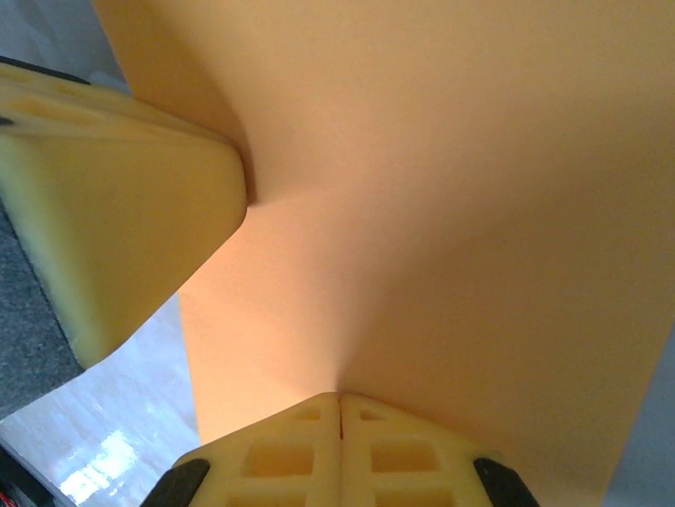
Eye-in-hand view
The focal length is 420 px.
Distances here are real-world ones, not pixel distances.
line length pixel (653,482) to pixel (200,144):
8.8 centimetres
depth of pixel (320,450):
6.7 centimetres
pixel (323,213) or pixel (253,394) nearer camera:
pixel (323,213)
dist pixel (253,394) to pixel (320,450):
4.8 centimetres
